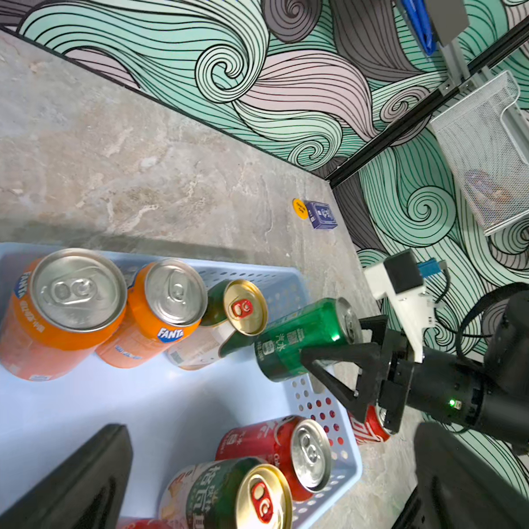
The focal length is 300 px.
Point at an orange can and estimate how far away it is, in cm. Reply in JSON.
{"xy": [63, 314], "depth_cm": 17.9}
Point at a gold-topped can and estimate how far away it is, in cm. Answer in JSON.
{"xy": [237, 307], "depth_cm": 27.7}
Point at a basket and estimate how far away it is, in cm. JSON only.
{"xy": [31, 421], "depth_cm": 23.1}
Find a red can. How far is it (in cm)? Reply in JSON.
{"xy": [290, 441], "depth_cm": 25.8}
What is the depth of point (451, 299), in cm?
72.6
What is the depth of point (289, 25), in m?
0.497
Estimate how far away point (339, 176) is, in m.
0.905
